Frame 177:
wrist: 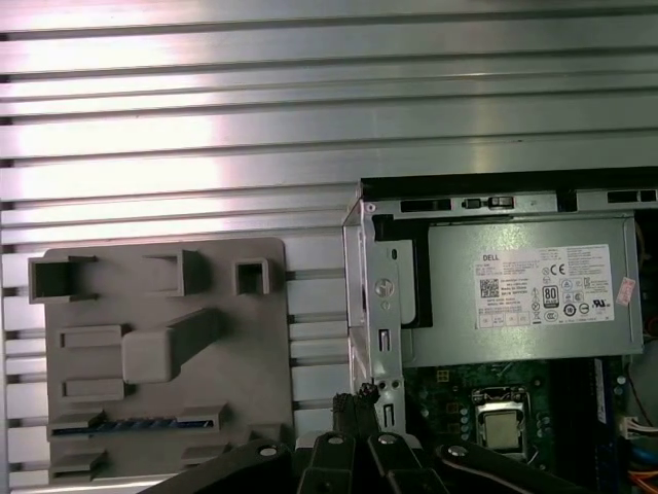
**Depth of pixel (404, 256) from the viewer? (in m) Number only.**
0.210

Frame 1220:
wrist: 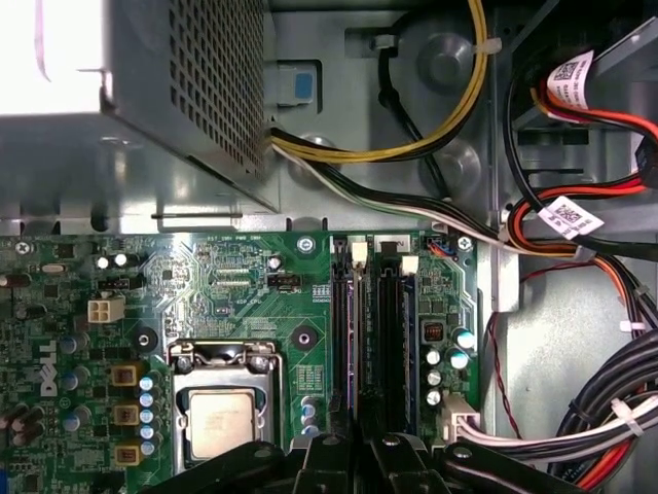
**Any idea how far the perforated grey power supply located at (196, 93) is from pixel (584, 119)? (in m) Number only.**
0.115

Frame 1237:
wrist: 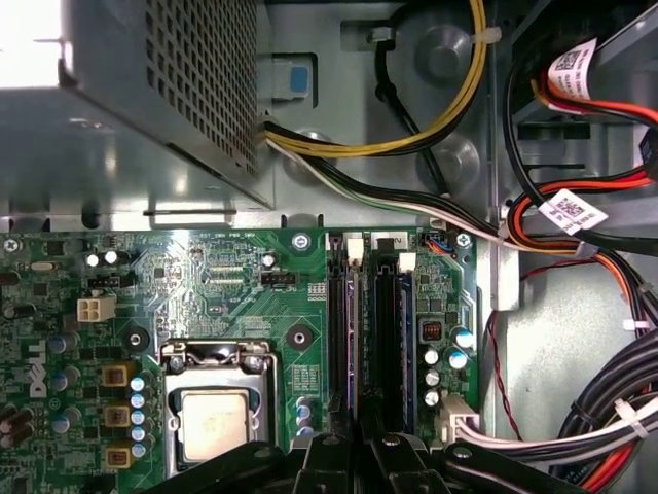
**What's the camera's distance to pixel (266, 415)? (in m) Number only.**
0.179

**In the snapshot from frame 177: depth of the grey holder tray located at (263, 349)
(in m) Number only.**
0.369

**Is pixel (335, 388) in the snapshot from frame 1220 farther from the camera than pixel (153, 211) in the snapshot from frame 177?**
No.

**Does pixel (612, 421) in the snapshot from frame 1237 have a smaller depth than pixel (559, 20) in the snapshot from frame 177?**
Yes.

